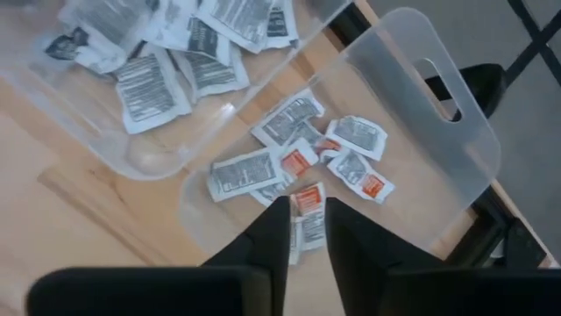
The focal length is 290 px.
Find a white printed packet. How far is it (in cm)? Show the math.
Pixel: (359, 134)
Edges: (351, 149), (364, 118)
Size in the image = sqrt((364 - 351)**2 + (149 - 118)**2) = 34 px
Physical size ~ 3.0 cm
Depth = focal length * physical size / size in the image = 290 * 3.0 / 34 = 25.6 cm
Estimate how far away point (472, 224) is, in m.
0.301
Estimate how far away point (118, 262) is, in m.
0.215
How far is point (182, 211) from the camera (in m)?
0.225
